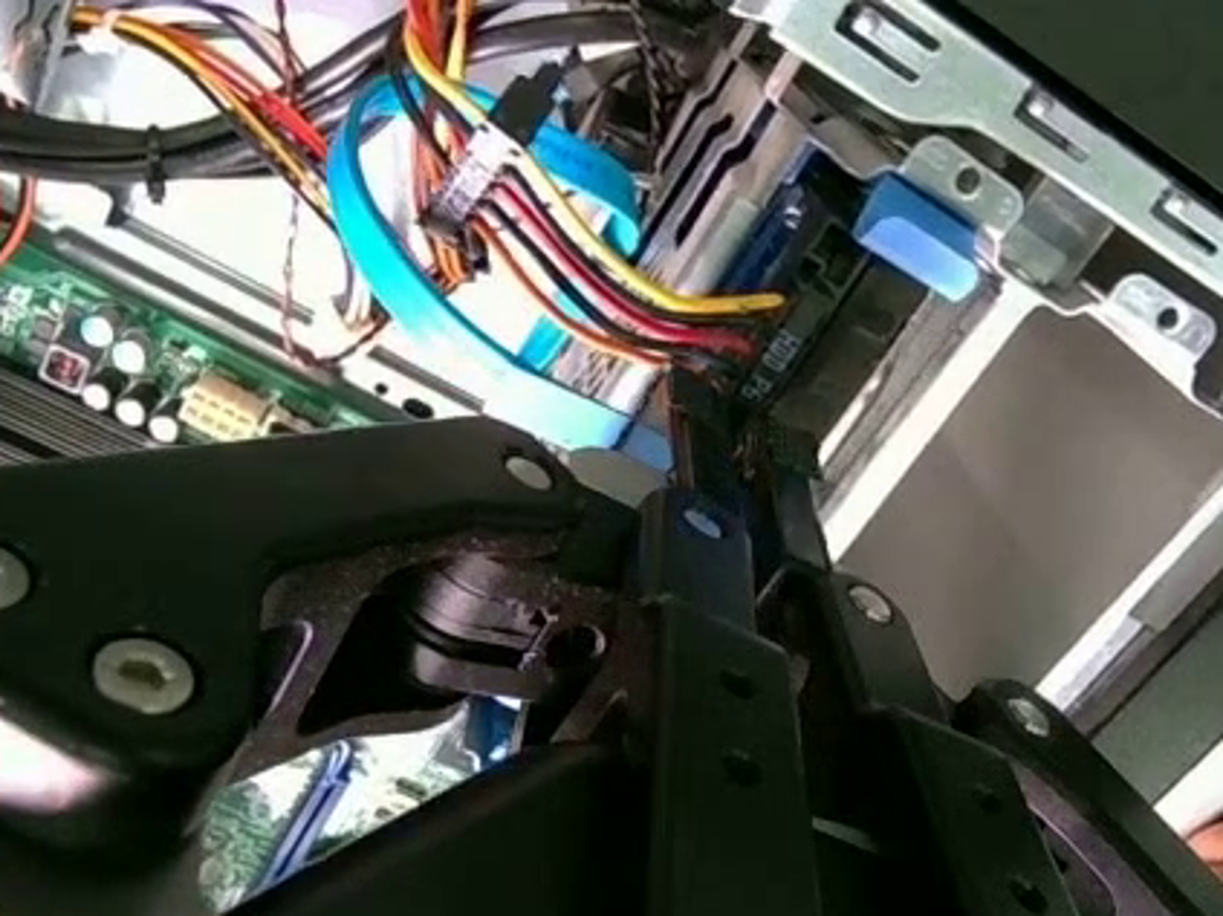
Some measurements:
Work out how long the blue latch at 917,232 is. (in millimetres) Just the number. 18
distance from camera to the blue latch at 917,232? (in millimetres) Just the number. 149
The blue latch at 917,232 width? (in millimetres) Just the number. 10
